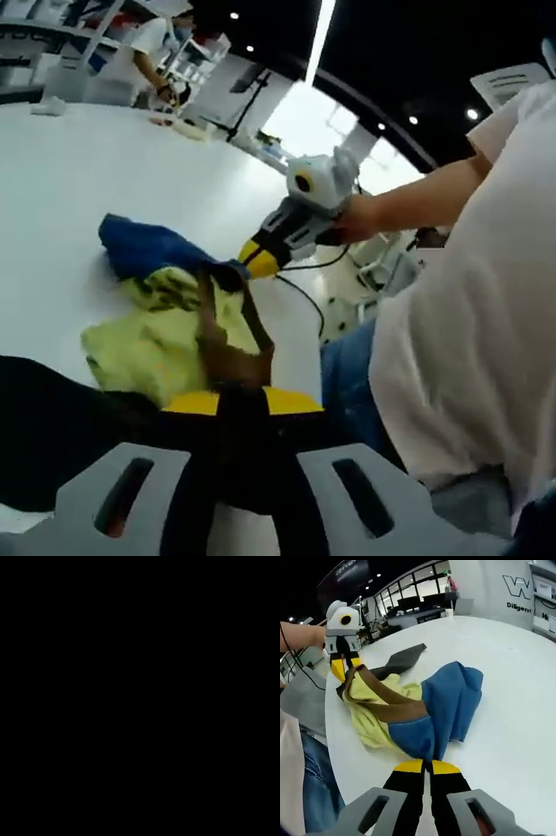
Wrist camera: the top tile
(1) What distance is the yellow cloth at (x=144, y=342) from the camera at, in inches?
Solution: 6.6 in
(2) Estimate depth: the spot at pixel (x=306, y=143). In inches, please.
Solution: 194.8 in
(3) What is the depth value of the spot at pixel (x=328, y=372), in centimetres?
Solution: 30.9 cm
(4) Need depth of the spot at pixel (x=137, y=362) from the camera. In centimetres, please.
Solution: 15.4 cm
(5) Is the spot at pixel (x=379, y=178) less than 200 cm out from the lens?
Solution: no
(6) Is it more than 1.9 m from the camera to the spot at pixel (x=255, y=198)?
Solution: no
